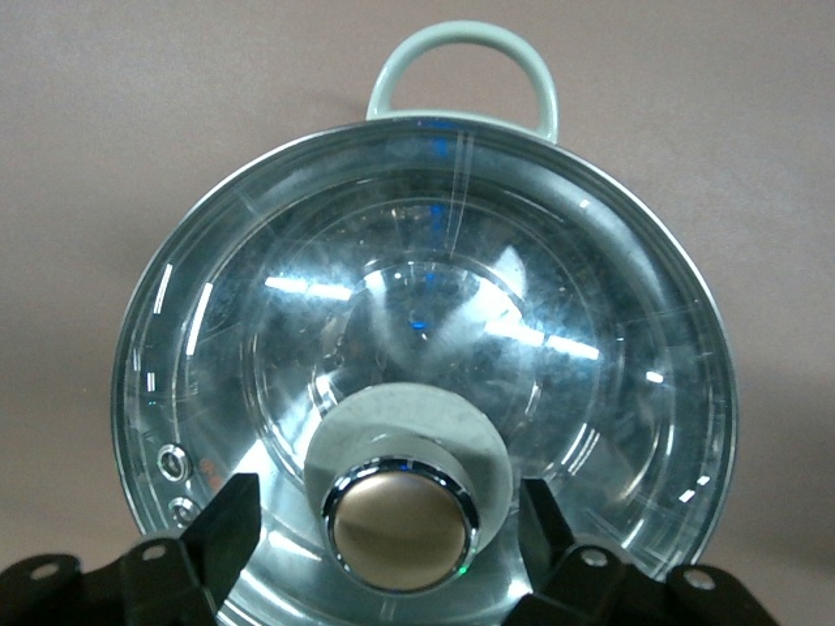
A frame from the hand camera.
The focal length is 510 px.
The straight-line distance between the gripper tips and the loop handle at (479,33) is 6.6 in.
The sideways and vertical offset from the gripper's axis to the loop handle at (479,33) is 1.2 in to the right and 6.4 in up.
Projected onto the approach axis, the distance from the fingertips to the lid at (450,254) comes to 1.6 in.
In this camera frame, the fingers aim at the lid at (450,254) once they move up.
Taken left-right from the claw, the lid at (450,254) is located 0.8 in to the right.
